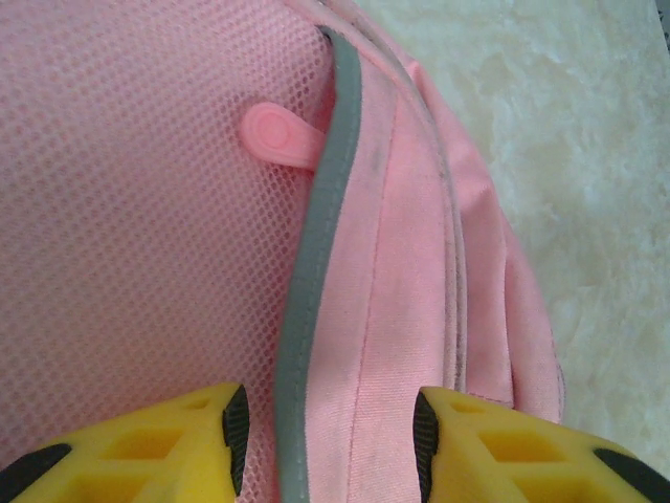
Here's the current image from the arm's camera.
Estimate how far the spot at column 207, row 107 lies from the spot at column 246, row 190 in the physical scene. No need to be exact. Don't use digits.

two centimetres

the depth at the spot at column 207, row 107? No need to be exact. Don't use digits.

ten centimetres

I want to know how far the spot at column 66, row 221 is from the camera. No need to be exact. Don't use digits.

eight centimetres

